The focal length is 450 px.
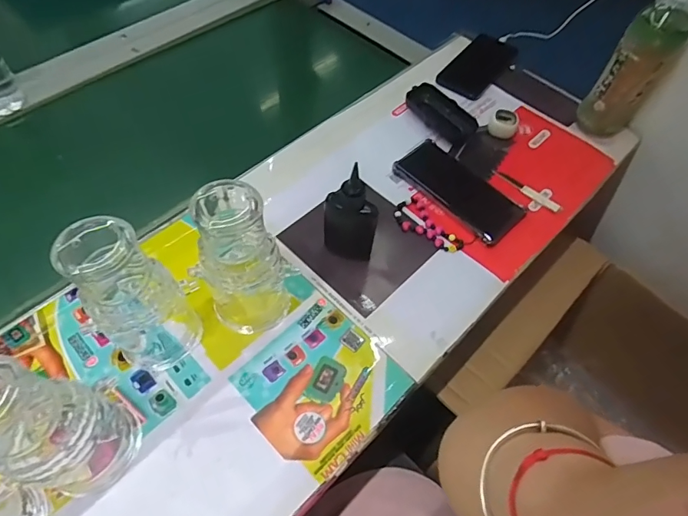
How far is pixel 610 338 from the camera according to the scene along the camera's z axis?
2.573 ft

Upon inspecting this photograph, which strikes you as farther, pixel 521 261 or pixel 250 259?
pixel 521 261

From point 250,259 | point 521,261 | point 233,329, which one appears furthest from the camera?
point 521,261

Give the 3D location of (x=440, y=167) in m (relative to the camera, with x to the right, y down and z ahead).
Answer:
(0.128, -0.120, 0.596)

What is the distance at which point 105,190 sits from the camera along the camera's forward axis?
795 millimetres

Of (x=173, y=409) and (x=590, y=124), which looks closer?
(x=173, y=409)

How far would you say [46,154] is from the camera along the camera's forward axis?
704 mm

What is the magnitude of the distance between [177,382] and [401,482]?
0.287m

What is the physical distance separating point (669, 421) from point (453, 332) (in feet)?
1.926

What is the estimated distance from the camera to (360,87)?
866mm

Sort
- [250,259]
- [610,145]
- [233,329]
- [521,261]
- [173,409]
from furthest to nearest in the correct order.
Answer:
[610,145], [521,261], [233,329], [173,409], [250,259]

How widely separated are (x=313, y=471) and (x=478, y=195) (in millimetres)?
380

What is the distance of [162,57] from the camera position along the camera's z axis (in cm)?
79.6

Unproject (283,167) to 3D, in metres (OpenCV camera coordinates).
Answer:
(-0.079, -0.119, 0.590)

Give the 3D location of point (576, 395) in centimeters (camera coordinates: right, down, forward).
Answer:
(43.1, 25.4, 83.1)

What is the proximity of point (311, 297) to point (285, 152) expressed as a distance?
21.5 cm

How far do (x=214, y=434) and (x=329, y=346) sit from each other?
0.136 m

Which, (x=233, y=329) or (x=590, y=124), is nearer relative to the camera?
(x=233, y=329)

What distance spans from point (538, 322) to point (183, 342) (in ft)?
1.635

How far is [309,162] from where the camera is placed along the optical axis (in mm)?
594

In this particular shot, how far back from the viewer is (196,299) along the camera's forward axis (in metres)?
0.485

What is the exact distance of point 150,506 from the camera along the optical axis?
0.382 meters

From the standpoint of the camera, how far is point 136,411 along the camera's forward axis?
422mm
